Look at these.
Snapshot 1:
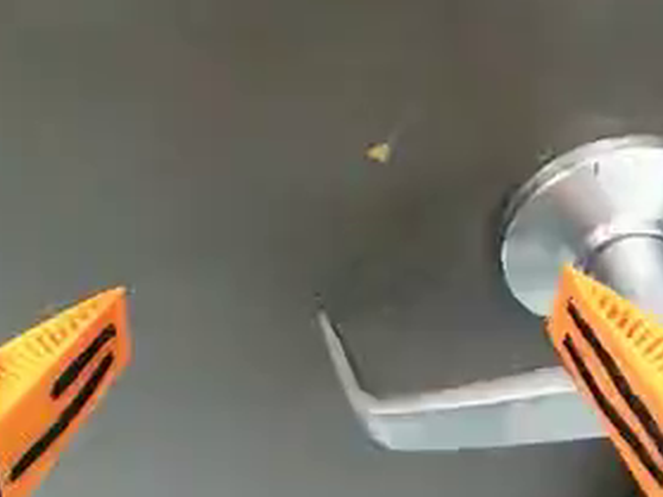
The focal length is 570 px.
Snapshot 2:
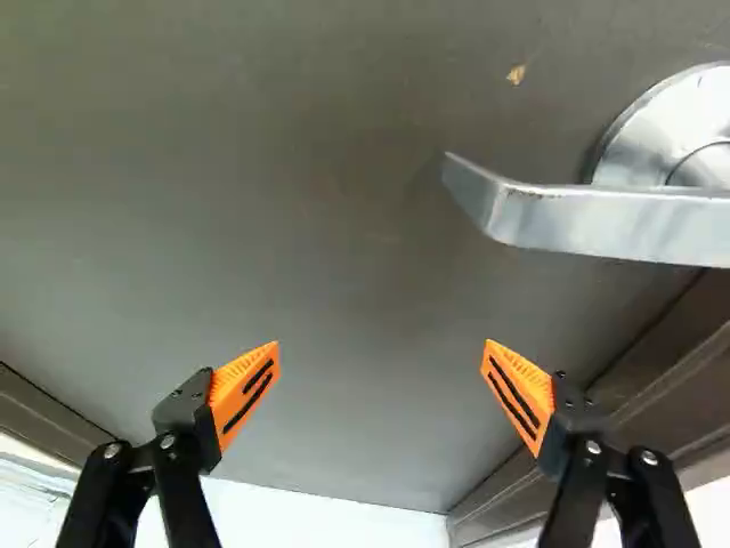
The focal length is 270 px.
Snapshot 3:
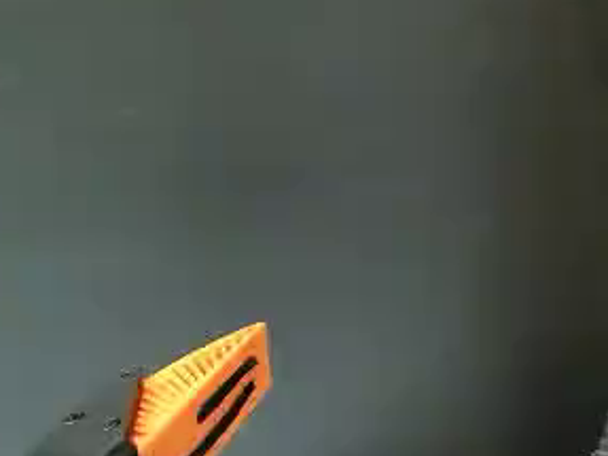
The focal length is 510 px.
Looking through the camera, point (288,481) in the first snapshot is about 33.3 cm away.
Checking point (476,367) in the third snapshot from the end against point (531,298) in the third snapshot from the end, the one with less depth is point (531,298) in the third snapshot from the end.
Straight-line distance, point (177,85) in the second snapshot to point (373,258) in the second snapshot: 14.4 cm.
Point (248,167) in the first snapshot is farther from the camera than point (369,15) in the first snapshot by 3.7 cm.
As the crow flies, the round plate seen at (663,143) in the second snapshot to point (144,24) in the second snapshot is 25.0 cm.
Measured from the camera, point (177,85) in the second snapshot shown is 13.8 cm away.
